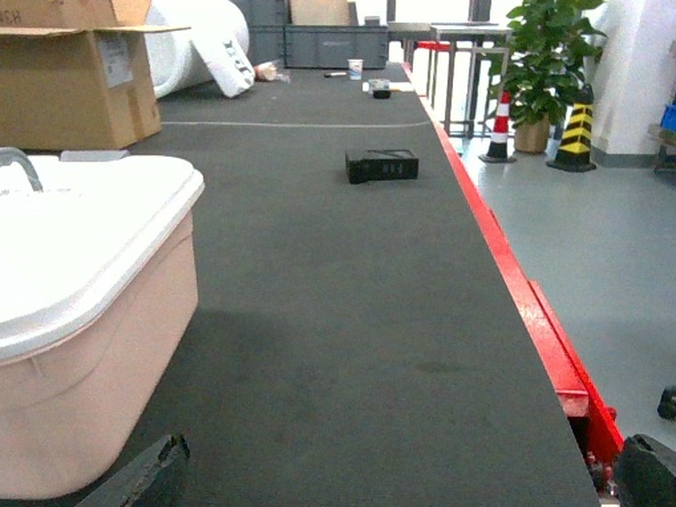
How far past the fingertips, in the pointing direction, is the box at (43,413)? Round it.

~16 cm

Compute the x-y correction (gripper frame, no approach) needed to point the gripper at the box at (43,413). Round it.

Left 19 cm, down 12 cm

